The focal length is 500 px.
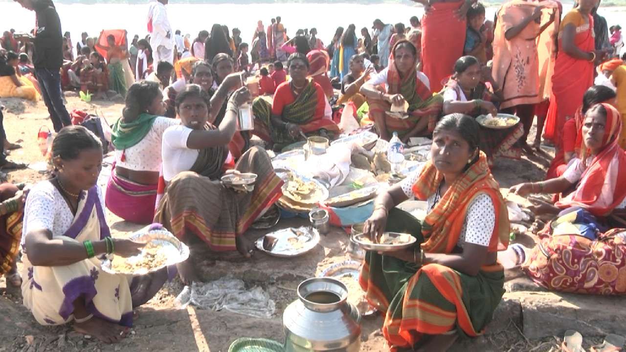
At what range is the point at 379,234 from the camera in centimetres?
252

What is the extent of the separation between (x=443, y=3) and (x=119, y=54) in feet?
27.2

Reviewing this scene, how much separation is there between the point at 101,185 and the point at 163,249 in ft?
8.30

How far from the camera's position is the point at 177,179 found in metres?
3.10

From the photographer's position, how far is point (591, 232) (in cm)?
289

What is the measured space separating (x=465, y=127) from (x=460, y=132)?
32mm

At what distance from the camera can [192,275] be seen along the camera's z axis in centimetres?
314

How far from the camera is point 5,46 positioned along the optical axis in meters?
13.1

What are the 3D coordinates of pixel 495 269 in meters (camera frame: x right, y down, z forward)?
(0.89, 0.45, 2.43)

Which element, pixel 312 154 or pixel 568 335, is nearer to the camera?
pixel 568 335

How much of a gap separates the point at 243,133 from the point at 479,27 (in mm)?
3115

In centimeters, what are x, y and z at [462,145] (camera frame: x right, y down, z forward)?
(70, -14, 232)

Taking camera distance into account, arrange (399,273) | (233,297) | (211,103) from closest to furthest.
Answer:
(399,273) → (233,297) → (211,103)

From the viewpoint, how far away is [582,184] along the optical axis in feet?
10.6

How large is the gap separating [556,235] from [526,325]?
1.85ft

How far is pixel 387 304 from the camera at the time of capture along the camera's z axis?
2.59 metres

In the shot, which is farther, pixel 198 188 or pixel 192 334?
pixel 198 188

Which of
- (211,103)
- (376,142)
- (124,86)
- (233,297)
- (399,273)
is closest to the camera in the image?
(399,273)

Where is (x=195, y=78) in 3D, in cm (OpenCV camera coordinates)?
(-116, -96, 492)

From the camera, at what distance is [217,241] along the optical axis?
3350 mm

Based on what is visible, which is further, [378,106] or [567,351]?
[378,106]

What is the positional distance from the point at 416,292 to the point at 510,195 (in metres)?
2.54

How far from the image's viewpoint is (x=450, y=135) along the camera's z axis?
2324mm
